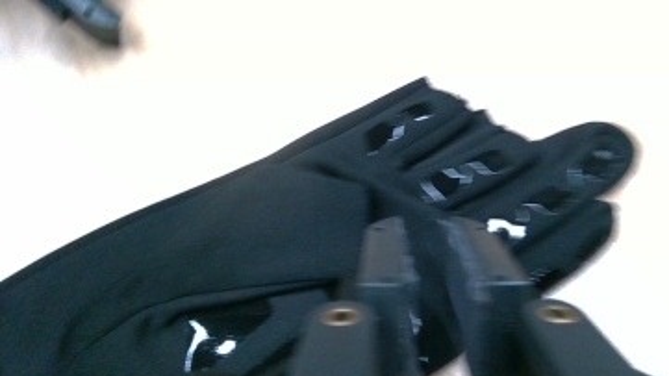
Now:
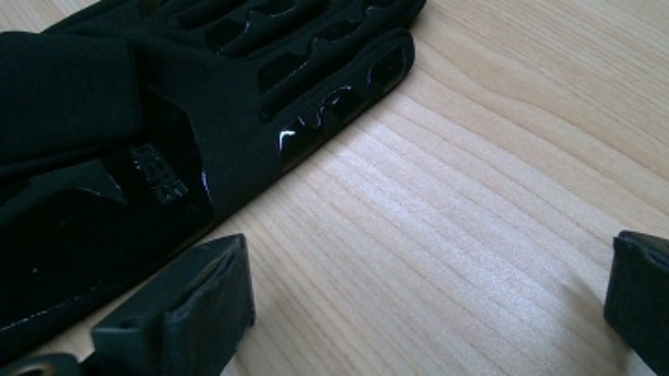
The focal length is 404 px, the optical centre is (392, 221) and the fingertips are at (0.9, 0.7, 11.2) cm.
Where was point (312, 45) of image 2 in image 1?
[528, 212]
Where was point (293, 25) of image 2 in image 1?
[500, 183]
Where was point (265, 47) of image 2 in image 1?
[473, 203]
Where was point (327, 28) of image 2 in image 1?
[537, 193]
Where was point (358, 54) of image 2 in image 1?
[565, 229]
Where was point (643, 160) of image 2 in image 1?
out of view
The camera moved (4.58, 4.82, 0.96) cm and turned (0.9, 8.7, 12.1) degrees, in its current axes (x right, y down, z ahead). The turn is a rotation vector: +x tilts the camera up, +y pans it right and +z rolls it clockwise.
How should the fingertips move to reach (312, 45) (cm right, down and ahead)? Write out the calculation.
Match in image 1: (528, 212)
Lens distortion: small
With the camera's turn undone = (528, 212) rotated by (-0.9, -8.7, -12.1) degrees = (459, 198)
Disparity in y = 198 - 45 = 153 px
Pixels from centre = 198 - 221 = -23 px
Depth = (focal length · move down - pixels from centre · move ahead) / disparity = (404 · 4.82 - (-23) · 0.96) / 153 = (1947.28 - (-22.08)) / 153 = 1969.36 / 153 = 12.9 cm
Right of the camera = (x - centre x) · depth / focal length = (312 - 392) · 12.9 / 404 = -2.6 cm
Down from the camera = (y - centre y) · depth / focal length = (45 - 221) · 12.9 / 404 = -5.6 cm
Offset = (right, down, depth) - fingertips = (-2.6, -5.6, 12.9) - (0.9, 0.7, 11.2) = (-3.5, -6.3, 1.7) cm
If I closed now, would that point be between the fingertips? no
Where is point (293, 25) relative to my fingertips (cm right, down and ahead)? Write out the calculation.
Match in image 1: (500, 183)
Lens distortion: small
With the camera's turn undone = (500, 183) rotated by (-0.9, -8.7, -12.1) degrees = (427, 175)
Disparity in y = 175 - 25 = 150 px
Pixels from centre = 175 - 221 = -46 px
Depth = (focal length · move down - pixels from centre · move ahead) / disparity = (404 · 4.82 - (-46) · 0.96) / 150 = (1947.28 - (-44.16)) / 150 = 1991.44 / 150 = 13.3 cm
Right of the camera = (x - centre x) · depth / focal length = (293 - 392) · 13.3 / 404 = -3.3 cm
Down from the camera = (y - centre y) · depth / focal length = (25 - 221) · 13.3 / 404 = -6.5 cm
Offset = (right, down, depth) - fingertips = (-3.3, -6.5, 13.3) - (0.9, 0.7, 11.2) = (-4.2, -7.2, 2.1) cm
If I closed now, would that point be between the fingertips? no
